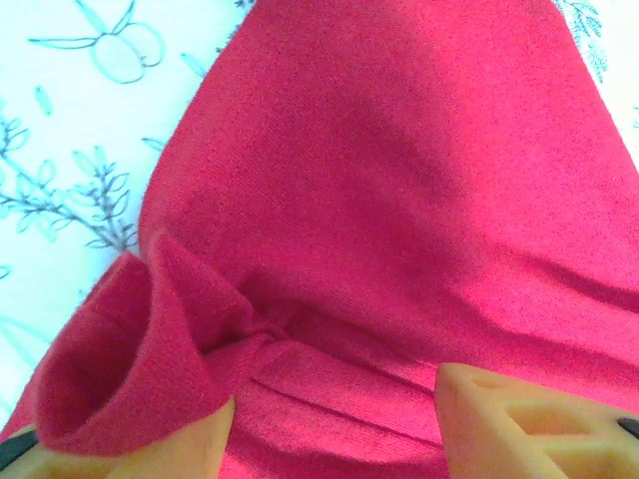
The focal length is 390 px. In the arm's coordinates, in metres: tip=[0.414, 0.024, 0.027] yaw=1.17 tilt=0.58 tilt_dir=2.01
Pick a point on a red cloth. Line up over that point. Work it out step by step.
Red cloth: at (393, 190)
Going straight down, the gripper lands at: (315, 369)
Error right in the picture ≈ 0.022 m
Error up in the picture ≈ 0.047 m
Picture right, in the arm's axes = (cos(yaw), sin(yaw)) = (cos(1.17), sin(1.17)) = (0.390, 0.921)
Picture up, in the arm's axes = (-sin(yaw), cos(yaw)) = (-0.921, 0.390)
Move = error right × picture right + error up × picture up = 0.022 × (0.390, 0.921) + 0.047 × (-0.921, 0.390) = (-0.035, 0.039) m
Goal = tip + move = (0.414, 0.024) + (-0.035, 0.039) = (0.379, 0.063) m
Distance to move = √((-0.035)² + 0.039²) = 0.052 m
Lined up already (within 0.02 m)? 0.052 ≥ 0.02, so no
